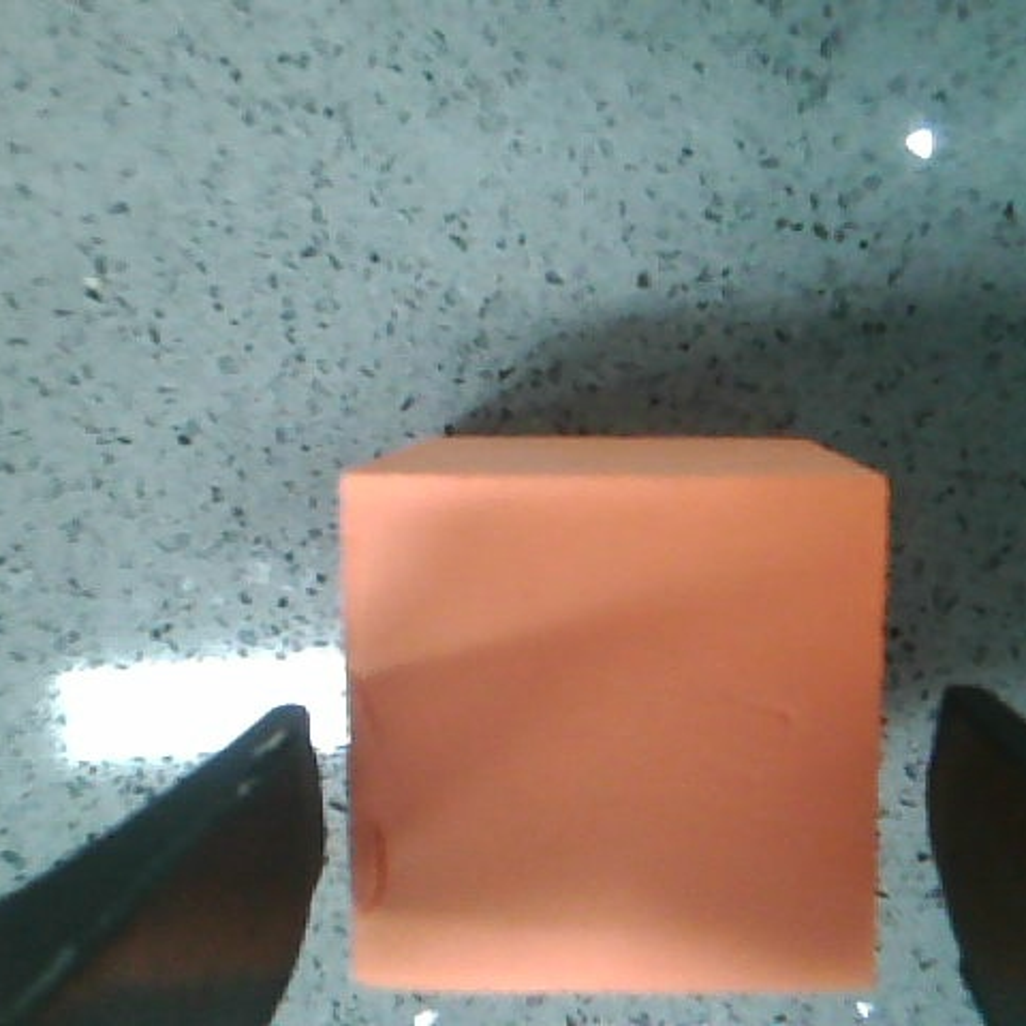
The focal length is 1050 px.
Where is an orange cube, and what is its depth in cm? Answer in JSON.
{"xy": [614, 640], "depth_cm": 11.8}
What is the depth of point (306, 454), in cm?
17.6
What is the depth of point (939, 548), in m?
0.18
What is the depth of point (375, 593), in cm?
11.8
